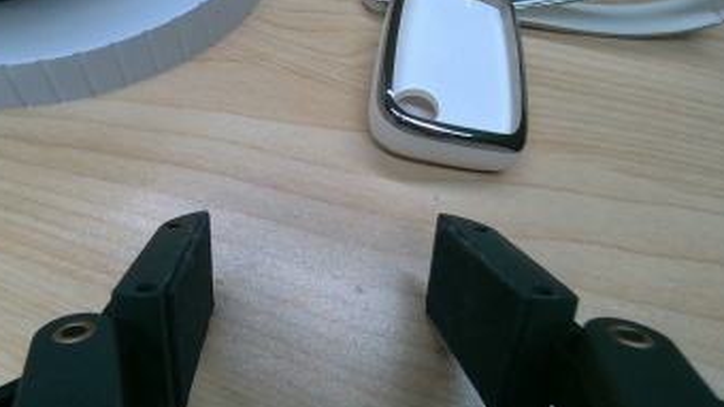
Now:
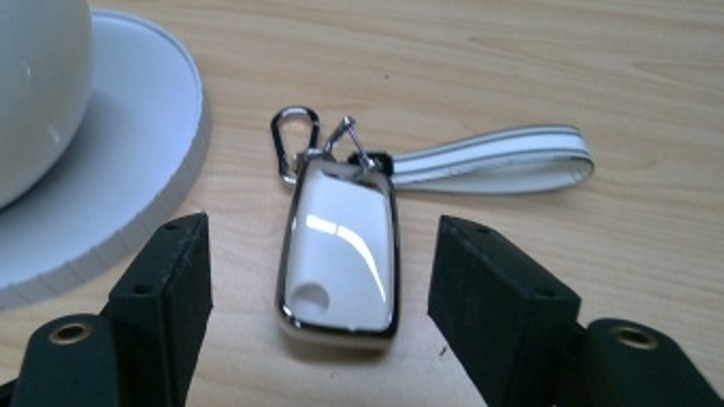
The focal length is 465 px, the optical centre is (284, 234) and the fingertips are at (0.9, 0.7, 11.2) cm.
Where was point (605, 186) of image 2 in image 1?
out of view
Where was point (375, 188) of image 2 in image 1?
[489, 3]
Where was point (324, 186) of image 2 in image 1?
out of view
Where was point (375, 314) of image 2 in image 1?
[498, 123]
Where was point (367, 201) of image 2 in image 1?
[481, 13]
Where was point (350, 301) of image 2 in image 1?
[465, 112]
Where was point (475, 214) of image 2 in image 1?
[596, 54]
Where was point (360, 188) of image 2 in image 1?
[472, 0]
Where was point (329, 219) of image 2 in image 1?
[437, 28]
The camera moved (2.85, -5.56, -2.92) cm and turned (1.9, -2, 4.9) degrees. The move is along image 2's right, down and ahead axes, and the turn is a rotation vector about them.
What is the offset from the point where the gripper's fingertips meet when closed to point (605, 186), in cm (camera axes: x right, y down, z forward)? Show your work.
Match in image 1: out of view, so can't triangulate
Depth by eye ≈ 18.4 cm
Right of the camera ≈ 12.9 cm
Down from the camera ≈ -1.9 cm
From the fingertips = (right, down, depth) − fingertips = (12.9, -1.9, 18.4) − (0.9, 0.7, 11.2) = (12.0, -2.6, 7.2) cm
Between the fingers? no
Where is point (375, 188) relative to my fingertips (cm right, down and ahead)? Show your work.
Match in image 1: (489, 3)
Lens distortion: small
Without the rotation = (489, 3) rotated by (-1.9, 2, -4.9) degrees = (485, 1)
Disparity in y = 1 − 188 = -187 px
Pixels from centre = 1 − 234 = -233 px
Depth = (focal length × move down − pixels from centre × move ahead) ÷ disparity = (465 × (-5.56) − (-233) × (-2.92)) ÷ (-187) = (-2585.4 − 680.36) ÷ (-187) = -3265.76 ÷ (-187) = 17.5 cm
Right of the camera = (x − centre x) × depth ÷ focal length = (375 − 284) × 17.5 ÷ 465 = 3.4 cm
Down from the camera = (y − centre y) × depth ÷ focal length = (188 − 234) × 17.5 ÷ 465 = -1.7 cm
From the fingertips = (right, down, depth) − fingertips = (3.4, -1.7, 17.5) − (0.9, 0.7, 11.2) = (2.5, -2.4, 6.3) cm
Between the fingers? no
